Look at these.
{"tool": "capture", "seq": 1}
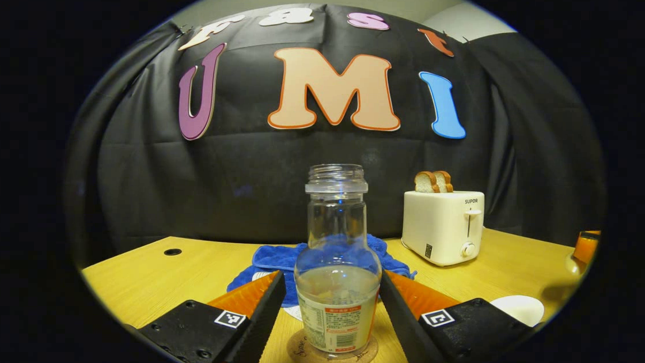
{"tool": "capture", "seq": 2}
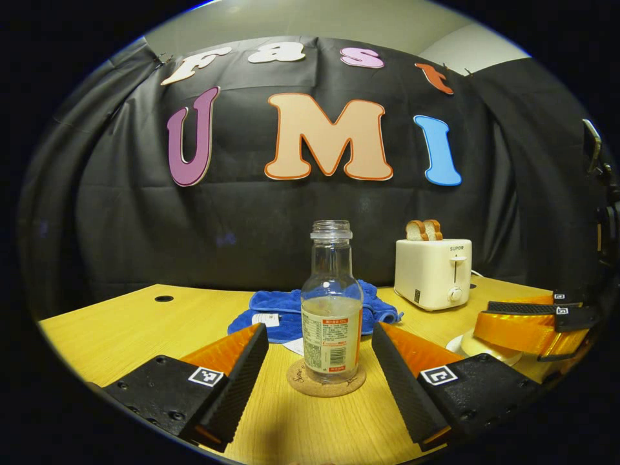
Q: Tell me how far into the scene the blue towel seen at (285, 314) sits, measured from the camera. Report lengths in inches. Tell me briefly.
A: The depth is 13.7 inches.
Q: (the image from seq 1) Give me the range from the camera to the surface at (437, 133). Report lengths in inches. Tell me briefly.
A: It's about 18.2 inches away.
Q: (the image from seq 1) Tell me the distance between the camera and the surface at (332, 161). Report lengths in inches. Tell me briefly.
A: Close to 17.7 inches.
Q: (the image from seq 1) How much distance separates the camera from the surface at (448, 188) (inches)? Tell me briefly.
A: Estimated at 13.1 inches.
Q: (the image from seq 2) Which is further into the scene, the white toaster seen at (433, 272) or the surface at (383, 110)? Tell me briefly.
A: I'd go with the surface at (383, 110).
